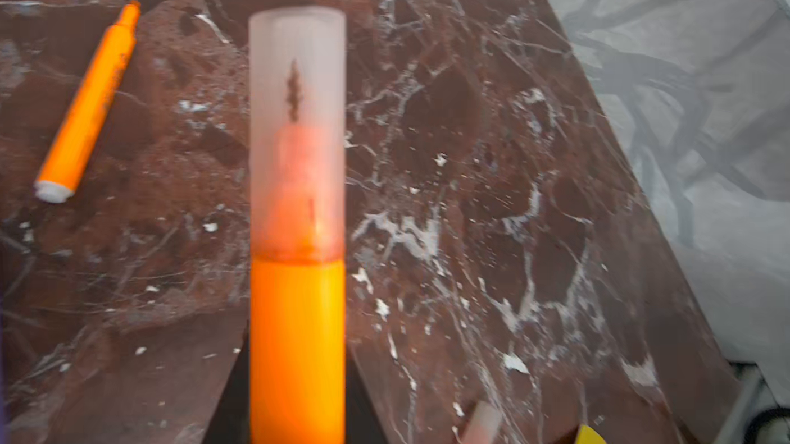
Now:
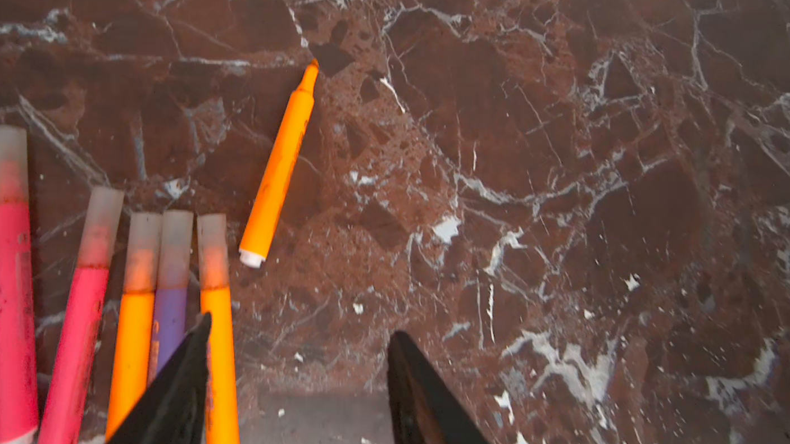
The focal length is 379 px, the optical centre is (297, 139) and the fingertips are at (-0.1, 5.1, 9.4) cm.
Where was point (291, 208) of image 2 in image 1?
[118, 143]
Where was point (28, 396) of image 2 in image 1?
out of view
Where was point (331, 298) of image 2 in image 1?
[180, 223]
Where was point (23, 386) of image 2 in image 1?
out of view
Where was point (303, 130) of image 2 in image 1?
[121, 65]
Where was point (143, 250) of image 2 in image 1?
out of view
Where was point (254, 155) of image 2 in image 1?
[64, 96]
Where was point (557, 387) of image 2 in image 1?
[401, 253]
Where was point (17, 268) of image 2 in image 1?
out of view
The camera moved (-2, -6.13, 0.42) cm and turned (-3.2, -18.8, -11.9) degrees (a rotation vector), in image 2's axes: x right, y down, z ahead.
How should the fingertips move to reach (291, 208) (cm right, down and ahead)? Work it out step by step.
Same point in image 1: (118, 143)
Lens distortion: small
Without the rotation = (118, 143) rotated by (3.2, 18.8, 11.9) degrees = (258, 101)
Disparity in y = 101 - 208 = -107 px
Pixels from centre = 101 - 139 = -38 px
Depth = (focal length · move down - pixels from centre · move ahead) / disparity = (379 · (-6.13) - (-38) · 0.42) / (-107) = (-2323.27 - (-15.96)) / (-107) = -2307.31 / (-107) = 21.6 cm
Right of the camera ≈ -0.4 cm
Down from the camera ≈ 3.7 cm
Offset = (right, down, depth) - fingertips = (-0.4, 3.7, 21.6) - (-0.1, 5.1, 9.4) = (-0.3, -1.4, 12.2) cm
Would the fingertips close on that exact spot? no
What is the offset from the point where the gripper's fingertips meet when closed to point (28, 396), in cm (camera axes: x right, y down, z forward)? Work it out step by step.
Same point in image 1: out of view, so can't triangulate
Estimated depth ≈ 16.4 cm
Right of the camera ≈ -11.7 cm
Down from the camera ≈ 10.5 cm
Offset = (right, down, depth) - fingertips = (-11.7, 10.5, 16.4) - (-0.1, 5.1, 9.4) = (-11.6, 5.4, 7.0) cm
Would the fingertips close on that exact spot? no
